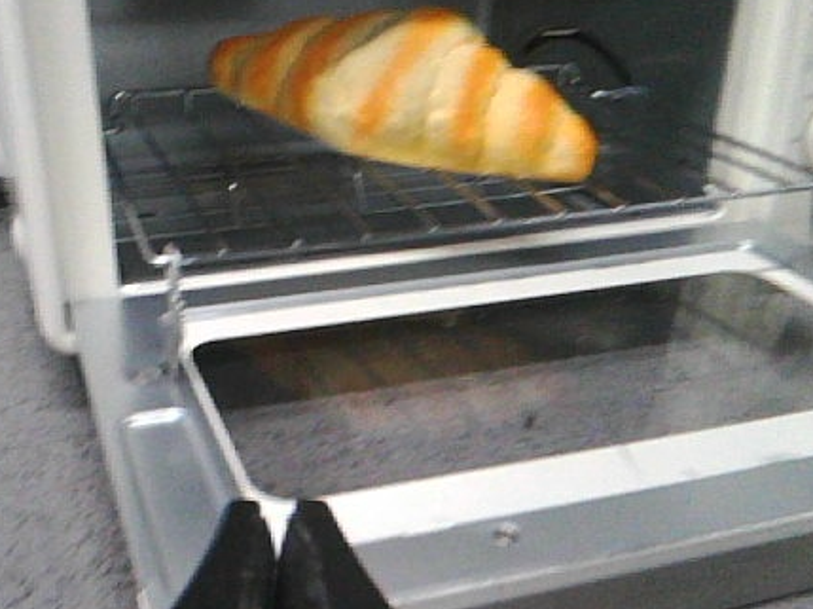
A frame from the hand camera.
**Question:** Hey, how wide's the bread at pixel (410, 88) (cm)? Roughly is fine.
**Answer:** 6 cm.

